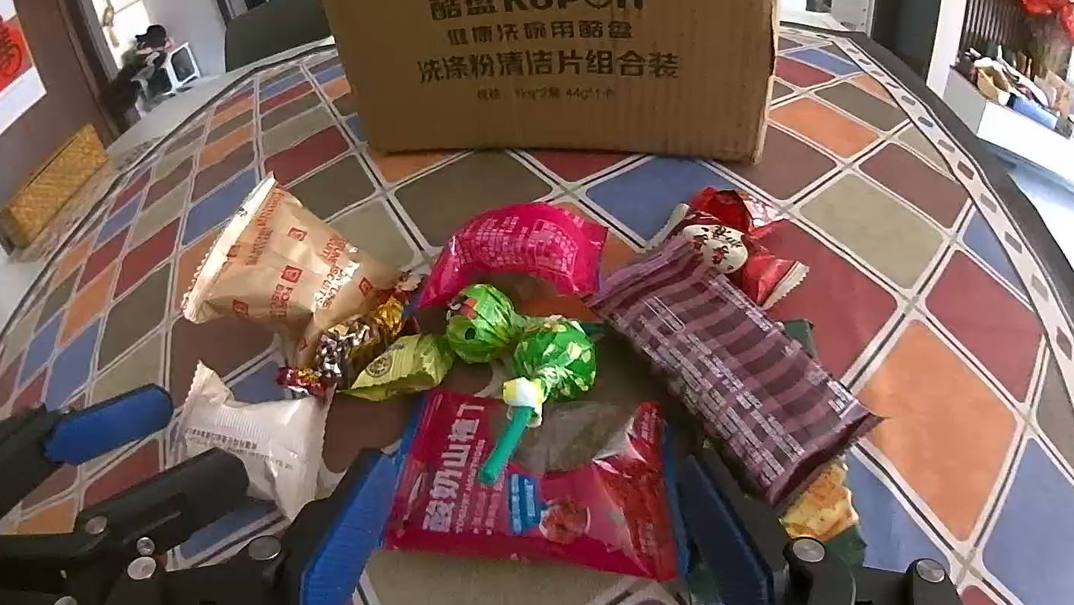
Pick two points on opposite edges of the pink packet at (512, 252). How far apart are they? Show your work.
Physical span ≈ 6.0 cm
Edges: (436, 258), (604, 245)
Span in the image = √((604 - 436)² + (258 - 245)²) = 169 px
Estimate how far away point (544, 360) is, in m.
0.13
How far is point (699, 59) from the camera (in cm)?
17.9
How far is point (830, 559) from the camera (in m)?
0.06
